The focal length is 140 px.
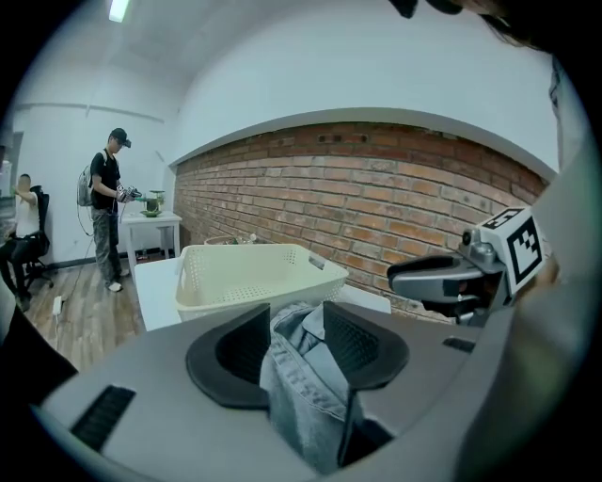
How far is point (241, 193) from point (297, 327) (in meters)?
0.91

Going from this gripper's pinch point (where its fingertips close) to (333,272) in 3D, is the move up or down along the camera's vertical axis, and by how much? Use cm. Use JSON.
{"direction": "down", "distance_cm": 4.1}

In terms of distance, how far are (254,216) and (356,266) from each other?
64.1cm

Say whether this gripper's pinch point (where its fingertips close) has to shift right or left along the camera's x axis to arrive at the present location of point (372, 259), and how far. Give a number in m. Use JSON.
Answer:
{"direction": "right", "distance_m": 0.289}

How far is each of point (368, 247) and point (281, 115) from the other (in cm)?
69.2

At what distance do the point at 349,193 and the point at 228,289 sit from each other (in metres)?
0.58

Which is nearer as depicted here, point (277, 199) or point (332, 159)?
point (332, 159)

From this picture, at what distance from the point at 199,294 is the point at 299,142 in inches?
30.47

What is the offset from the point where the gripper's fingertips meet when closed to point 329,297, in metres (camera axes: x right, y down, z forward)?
(0.061, 0.086, 0.201)

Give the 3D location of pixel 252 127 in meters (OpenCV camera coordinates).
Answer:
(-0.256, -0.600, 0.636)

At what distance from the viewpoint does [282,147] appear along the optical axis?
2.305 feet

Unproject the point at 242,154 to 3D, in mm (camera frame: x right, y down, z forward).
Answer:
(-401, -579, 867)

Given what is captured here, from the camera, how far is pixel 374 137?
47.9 centimetres

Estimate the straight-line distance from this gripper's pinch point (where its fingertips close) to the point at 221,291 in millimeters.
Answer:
383

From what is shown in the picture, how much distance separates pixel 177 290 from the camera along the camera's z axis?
0.521 feet

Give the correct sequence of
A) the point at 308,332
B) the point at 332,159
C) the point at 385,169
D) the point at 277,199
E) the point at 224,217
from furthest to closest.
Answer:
the point at 224,217
the point at 277,199
the point at 332,159
the point at 385,169
the point at 308,332

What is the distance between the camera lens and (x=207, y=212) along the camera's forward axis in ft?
3.77

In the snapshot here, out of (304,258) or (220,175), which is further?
(220,175)

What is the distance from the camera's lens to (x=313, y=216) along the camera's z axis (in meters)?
0.65

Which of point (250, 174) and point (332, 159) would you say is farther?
point (250, 174)

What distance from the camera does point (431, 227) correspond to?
417 millimetres

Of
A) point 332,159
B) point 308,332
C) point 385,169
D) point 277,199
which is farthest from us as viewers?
point 277,199

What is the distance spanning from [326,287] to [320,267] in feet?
0.42

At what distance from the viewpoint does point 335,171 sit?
581mm

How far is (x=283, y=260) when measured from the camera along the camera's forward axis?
1.618 ft

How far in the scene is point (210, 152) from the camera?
1089 mm

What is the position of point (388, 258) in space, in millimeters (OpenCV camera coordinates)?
(349, 81, 506)
